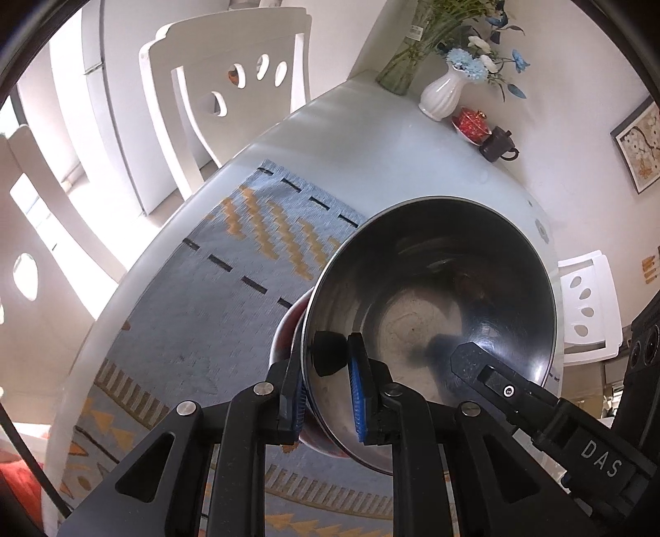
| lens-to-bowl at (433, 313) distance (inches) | 5.4 |
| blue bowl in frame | no |
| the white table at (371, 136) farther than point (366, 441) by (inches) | 12.3 |
